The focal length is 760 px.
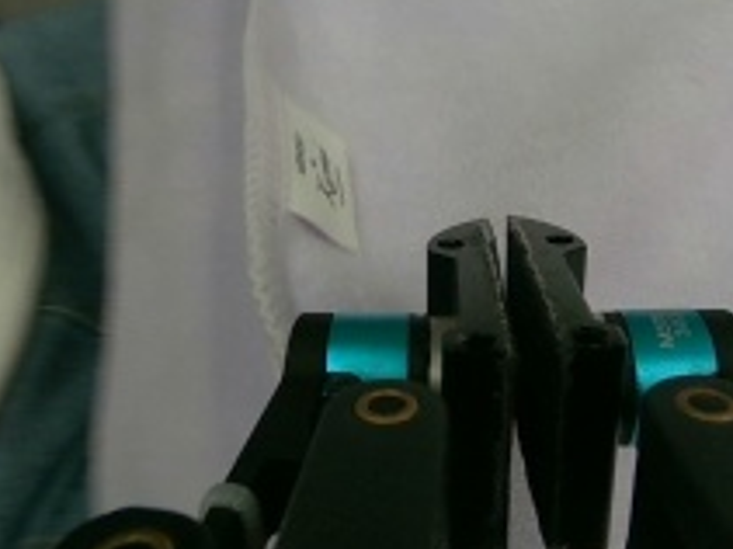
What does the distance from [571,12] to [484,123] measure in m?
0.054

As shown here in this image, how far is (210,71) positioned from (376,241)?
91 mm

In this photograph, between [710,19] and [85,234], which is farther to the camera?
[85,234]

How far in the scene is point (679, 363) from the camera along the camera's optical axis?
7.9cm

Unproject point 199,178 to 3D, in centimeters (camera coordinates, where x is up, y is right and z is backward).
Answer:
(2.8, -4.9, -22.6)

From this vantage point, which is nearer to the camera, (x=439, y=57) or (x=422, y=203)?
(x=422, y=203)

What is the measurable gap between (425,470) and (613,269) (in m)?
0.149

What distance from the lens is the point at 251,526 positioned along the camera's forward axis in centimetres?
6.8

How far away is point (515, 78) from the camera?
228 mm

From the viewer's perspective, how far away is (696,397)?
0.069m

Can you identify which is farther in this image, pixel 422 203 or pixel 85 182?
pixel 85 182

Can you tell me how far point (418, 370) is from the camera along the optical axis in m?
0.084

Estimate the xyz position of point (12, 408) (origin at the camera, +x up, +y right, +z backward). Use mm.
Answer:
(-48, -127, -283)

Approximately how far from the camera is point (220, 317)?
0.668 feet

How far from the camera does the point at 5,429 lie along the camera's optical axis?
10.96 inches

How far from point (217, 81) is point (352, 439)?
20.0 cm

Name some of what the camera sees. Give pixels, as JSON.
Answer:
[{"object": "small white label", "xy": [317, 178]}]

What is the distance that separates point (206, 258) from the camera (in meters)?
0.213
